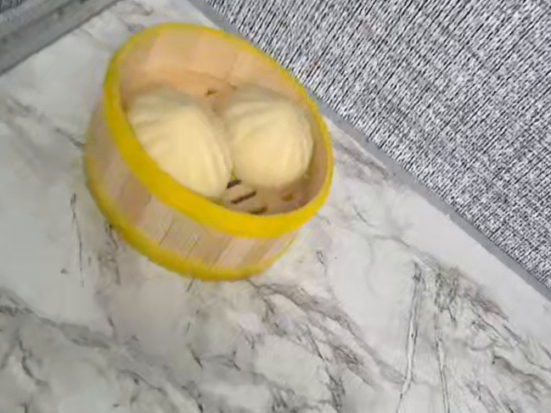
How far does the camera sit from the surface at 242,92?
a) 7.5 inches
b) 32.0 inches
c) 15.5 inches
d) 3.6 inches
c) 15.5 inches
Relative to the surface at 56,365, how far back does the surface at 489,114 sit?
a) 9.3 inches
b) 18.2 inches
a) 9.3 inches
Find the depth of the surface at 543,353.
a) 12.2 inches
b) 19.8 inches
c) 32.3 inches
b) 19.8 inches
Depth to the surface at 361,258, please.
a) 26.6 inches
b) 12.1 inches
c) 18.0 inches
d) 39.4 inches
c) 18.0 inches
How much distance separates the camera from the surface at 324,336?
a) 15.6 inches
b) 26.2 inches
a) 15.6 inches
